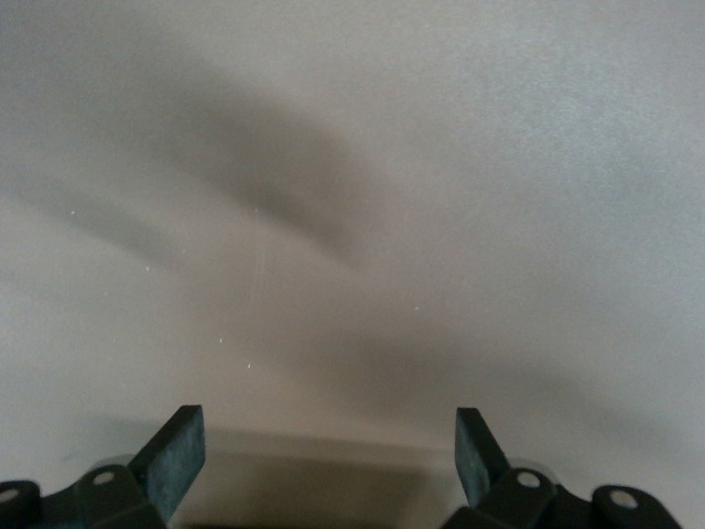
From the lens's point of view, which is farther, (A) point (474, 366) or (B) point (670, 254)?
(A) point (474, 366)

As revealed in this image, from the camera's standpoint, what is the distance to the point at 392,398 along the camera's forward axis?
11.23 inches

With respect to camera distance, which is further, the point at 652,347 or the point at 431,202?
the point at 652,347

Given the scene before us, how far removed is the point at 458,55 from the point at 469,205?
6.7cm

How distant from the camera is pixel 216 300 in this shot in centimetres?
23.5

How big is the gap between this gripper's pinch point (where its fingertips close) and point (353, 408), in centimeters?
13.0

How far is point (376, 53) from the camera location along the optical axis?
6.60 inches

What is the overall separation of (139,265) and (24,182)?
6.1 cm

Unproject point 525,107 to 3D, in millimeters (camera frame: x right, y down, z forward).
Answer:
(72, -69, 180)

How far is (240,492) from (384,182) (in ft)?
0.96

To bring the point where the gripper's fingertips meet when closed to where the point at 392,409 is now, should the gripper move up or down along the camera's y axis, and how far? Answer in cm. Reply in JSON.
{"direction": "down", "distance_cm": 3.4}

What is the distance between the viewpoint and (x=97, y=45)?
6.45 inches

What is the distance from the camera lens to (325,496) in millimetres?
356

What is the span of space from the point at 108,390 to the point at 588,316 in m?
0.30

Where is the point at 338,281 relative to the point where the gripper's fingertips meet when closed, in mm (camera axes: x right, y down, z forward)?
(1, -56, 65)

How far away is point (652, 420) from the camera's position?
1.006ft

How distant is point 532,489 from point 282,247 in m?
0.15

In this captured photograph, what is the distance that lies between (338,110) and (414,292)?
0.344ft

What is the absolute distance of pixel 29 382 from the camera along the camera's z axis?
10.62 inches

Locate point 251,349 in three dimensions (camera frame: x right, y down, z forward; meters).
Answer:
(-0.063, 0.049, 0.257)

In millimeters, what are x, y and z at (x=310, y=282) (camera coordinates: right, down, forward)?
(-25, 7, 230)

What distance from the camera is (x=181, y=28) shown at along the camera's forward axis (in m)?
0.16

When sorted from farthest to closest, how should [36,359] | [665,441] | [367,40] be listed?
[665,441], [36,359], [367,40]

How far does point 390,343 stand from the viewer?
256 mm

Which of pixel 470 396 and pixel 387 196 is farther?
pixel 470 396

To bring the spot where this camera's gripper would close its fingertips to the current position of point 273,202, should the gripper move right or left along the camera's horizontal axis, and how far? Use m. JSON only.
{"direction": "left", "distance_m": 0.029}

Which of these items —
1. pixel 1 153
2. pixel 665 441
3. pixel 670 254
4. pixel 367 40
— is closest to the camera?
pixel 367 40
